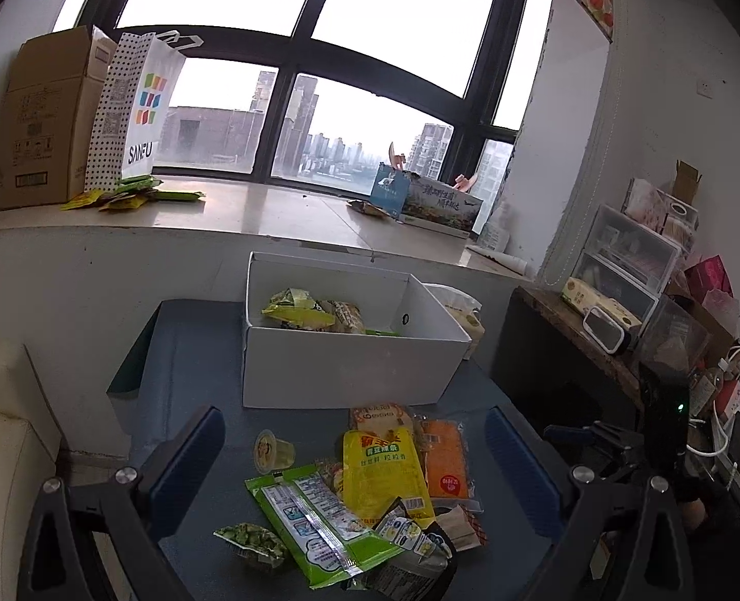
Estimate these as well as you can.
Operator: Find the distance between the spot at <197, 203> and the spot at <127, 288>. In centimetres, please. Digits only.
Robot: 23.8
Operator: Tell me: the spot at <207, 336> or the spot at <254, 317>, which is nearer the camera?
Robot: spot at <207, 336>
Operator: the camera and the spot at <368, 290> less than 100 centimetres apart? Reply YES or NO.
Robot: YES
